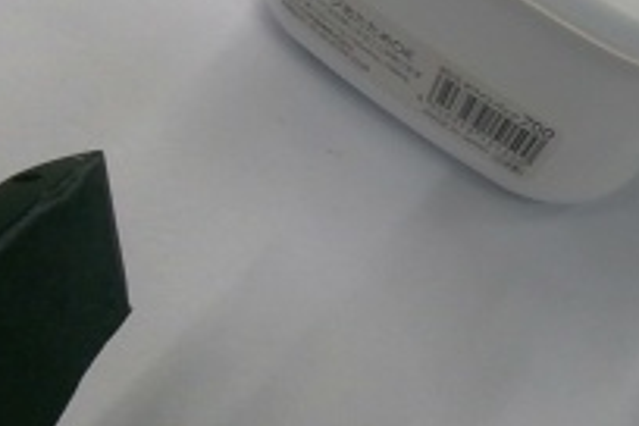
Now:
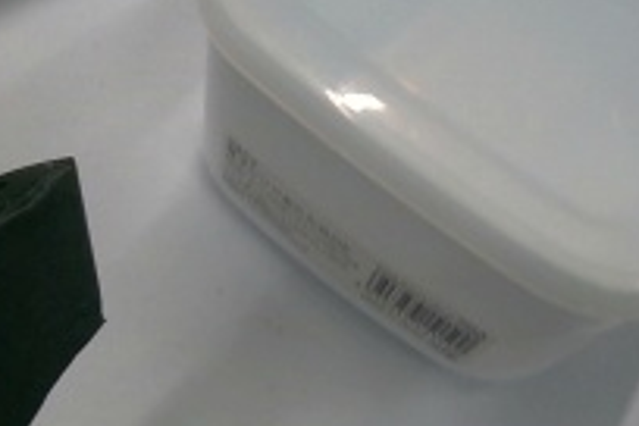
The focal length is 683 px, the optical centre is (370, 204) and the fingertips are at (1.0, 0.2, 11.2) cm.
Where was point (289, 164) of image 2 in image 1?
out of view
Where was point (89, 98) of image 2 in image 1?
out of view
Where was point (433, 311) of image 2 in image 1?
[499, 112]
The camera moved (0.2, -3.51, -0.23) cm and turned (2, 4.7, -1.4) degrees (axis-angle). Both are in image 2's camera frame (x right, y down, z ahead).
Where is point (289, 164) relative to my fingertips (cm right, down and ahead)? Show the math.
In image 1: out of view, so can't triangulate
Estimated depth ≈ 13.7 cm
Right of the camera = (x - centre x) × depth / focal length = (289 - 370) × 13.7 / 683 = -1.6 cm
Down from the camera = (y - centre y) × depth / focal length = (164 - 204) × 13.7 / 683 = -0.8 cm
Offset = (right, down, depth) - fingertips = (-1.6, -0.8, 13.7) - (1.0, 0.2, 11.2) = (-2.6, -1.0, 2.5) cm
Between the fingers? no
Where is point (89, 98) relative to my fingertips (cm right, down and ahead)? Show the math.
In image 1: out of view, so can't triangulate
Estimated depth ≈ 17.6 cm
Right of the camera = (x - centre x) × depth / focal length = (89 - 370) × 17.6 / 683 = -7.2 cm
Down from the camera = (y - centre y) × depth / focal length = (98 - 204) × 17.6 / 683 = -2.7 cm
Offset = (right, down, depth) - fingertips = (-7.2, -2.7, 17.6) - (1.0, 0.2, 11.2) = (-8.2, -2.9, 6.4) cm
Between the fingers? no
